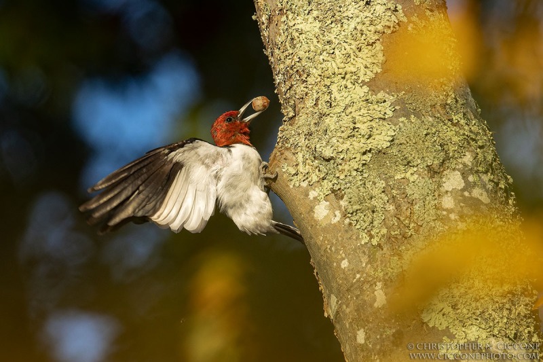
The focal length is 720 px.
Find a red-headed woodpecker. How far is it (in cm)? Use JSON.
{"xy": [191, 183], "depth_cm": 71.6}
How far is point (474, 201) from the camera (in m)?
0.480
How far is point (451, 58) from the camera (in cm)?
53.3
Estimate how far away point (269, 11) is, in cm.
61.0
